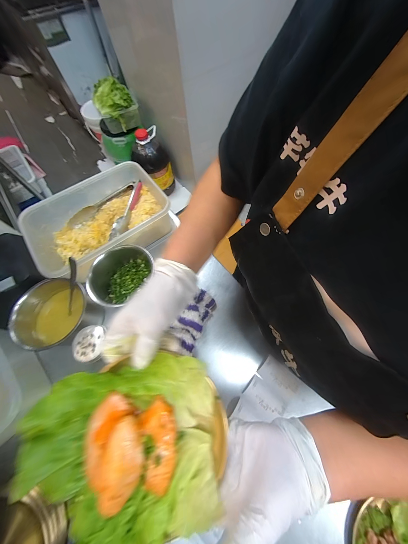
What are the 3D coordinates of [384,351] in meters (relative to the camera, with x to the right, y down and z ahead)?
(0.140, 0.059, 0.150)

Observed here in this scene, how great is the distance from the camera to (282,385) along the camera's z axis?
411mm

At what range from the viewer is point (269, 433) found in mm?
232

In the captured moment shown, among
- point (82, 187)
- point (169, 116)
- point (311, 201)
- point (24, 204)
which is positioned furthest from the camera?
point (24, 204)

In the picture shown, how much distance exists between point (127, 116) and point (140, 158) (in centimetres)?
26.1

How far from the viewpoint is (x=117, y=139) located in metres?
1.355

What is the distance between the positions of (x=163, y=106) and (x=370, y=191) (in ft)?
5.265

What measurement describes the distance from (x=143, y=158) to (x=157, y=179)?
0.162m

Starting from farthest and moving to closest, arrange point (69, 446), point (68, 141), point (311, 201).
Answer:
1. point (68, 141)
2. point (69, 446)
3. point (311, 201)

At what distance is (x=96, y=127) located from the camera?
1.555 m

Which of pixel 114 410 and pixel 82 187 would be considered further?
pixel 82 187

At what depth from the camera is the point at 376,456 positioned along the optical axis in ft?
0.710

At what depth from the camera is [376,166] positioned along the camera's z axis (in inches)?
4.63

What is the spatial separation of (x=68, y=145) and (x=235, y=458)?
9.034ft

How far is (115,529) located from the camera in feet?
0.701

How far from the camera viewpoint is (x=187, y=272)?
23.5 centimetres

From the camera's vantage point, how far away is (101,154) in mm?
1930

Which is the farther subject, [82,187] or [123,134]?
[123,134]

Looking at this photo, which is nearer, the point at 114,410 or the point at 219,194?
the point at 114,410

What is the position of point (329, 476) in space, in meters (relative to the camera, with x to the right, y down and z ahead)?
(0.124, 0.196, 0.204)

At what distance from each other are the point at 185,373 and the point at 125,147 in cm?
166.6

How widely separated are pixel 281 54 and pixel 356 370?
27.7 cm

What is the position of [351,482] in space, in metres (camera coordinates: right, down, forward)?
(0.147, 0.205, 0.207)
